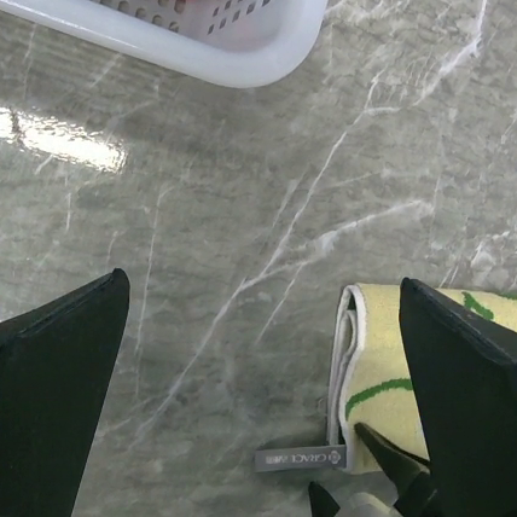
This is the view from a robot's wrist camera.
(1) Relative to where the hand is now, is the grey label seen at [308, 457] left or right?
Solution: Right, that's it.
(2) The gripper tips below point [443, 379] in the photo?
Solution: No.
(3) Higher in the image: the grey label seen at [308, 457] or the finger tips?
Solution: In the image, the finger tips appear higher than the grey label seen at [308, 457].
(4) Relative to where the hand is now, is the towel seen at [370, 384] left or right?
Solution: Right, that's it.
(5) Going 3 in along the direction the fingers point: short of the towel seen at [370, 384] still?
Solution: no
